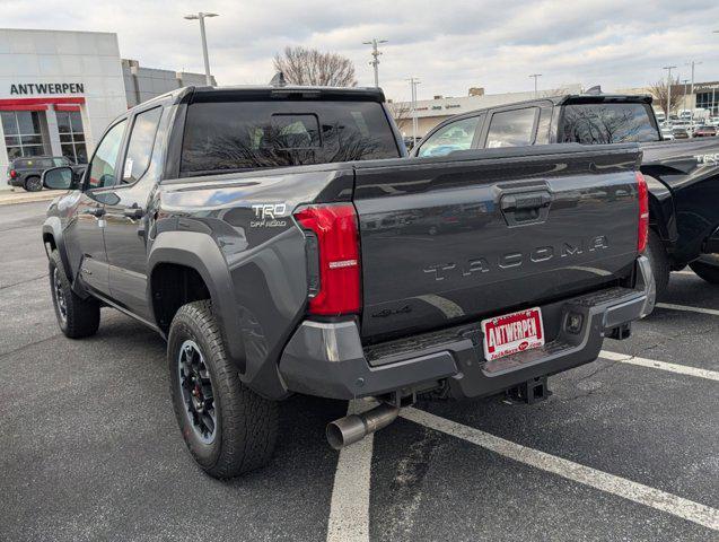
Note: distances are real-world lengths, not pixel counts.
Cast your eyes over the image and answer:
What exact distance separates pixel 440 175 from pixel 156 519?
6.34 feet

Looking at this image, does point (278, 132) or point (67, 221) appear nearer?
point (278, 132)

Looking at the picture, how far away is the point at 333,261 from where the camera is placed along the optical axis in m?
2.13

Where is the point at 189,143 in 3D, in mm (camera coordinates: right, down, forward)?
(-951, -709, 3365)

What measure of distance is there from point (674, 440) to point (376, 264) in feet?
6.70

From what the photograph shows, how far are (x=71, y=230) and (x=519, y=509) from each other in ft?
13.0

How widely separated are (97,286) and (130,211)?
1106 mm

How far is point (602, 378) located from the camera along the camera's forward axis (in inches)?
157

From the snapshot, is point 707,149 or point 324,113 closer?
point 324,113

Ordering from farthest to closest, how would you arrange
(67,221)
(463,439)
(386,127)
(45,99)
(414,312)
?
(45,99), (67,221), (386,127), (463,439), (414,312)

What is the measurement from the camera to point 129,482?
2980 mm

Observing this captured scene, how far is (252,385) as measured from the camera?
2.52 m

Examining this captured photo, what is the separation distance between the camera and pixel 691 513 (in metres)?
2.51

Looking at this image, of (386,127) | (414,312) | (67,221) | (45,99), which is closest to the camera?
(414,312)

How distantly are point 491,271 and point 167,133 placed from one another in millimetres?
1986

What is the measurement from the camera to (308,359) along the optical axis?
222 centimetres

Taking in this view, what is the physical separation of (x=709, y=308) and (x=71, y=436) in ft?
17.3

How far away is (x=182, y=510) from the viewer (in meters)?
2.72

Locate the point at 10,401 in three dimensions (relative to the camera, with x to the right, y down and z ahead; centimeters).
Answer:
(-239, 89, 413)

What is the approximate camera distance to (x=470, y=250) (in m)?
2.39

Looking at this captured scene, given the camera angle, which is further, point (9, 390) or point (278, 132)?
point (9, 390)

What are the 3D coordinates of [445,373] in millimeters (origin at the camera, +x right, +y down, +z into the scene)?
(328, 391, 2309)

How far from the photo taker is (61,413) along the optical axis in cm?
386
